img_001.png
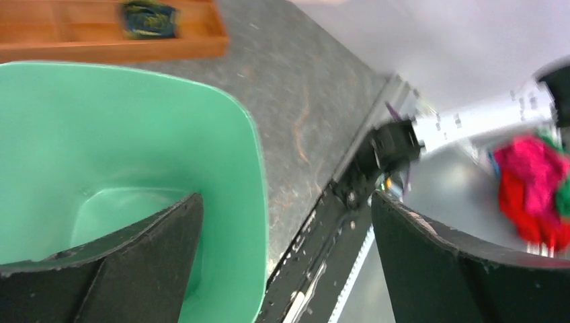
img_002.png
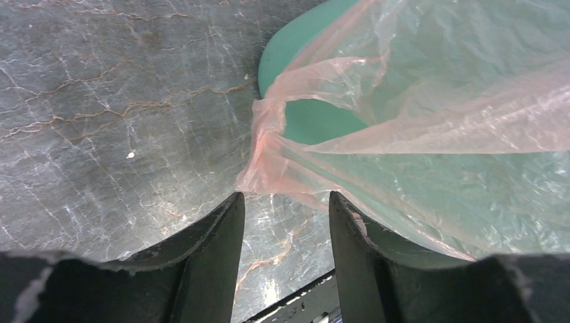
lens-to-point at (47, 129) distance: 6.1 inches
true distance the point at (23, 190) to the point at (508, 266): 8.0 inches
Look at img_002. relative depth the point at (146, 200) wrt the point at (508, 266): 6.3 inches
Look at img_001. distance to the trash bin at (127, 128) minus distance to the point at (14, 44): -4.3 inches
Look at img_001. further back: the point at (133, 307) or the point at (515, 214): The point at (515, 214)
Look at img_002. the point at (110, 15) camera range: 6.7 inches
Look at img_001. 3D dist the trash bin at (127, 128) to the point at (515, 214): 32.9 inches
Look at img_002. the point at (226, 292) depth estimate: 4.1 inches
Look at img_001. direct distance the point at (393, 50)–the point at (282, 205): 19.0 inches
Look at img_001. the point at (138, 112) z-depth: 10.6 inches
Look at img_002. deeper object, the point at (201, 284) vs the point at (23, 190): The point at (23, 190)
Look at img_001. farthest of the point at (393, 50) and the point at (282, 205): The point at (393, 50)
